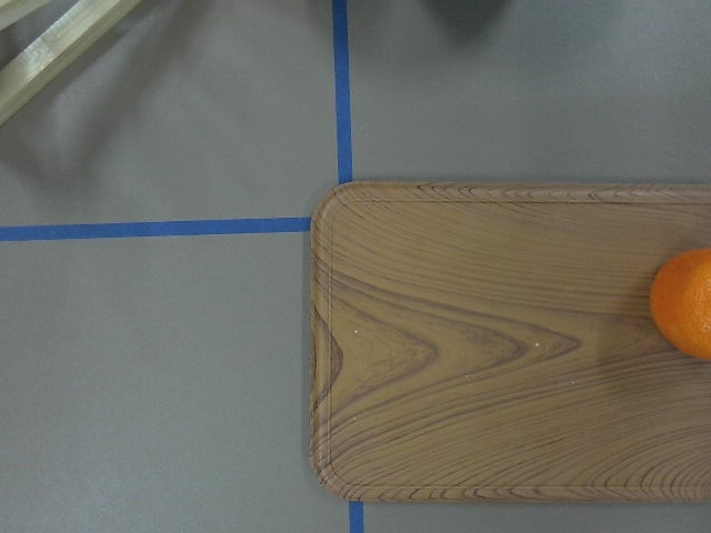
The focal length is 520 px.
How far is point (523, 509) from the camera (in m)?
0.359
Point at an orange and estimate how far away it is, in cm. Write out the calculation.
Location: (680, 299)
Edges: (680, 254), (680, 349)
Span in pixels = 349 - 254 = 95 px
True span: about 5.9 cm
Depth = focal length * true span / span in pixels = 520 * 5.9 / 95 = 32.3 cm
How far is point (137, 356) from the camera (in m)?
0.359
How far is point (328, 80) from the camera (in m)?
0.358
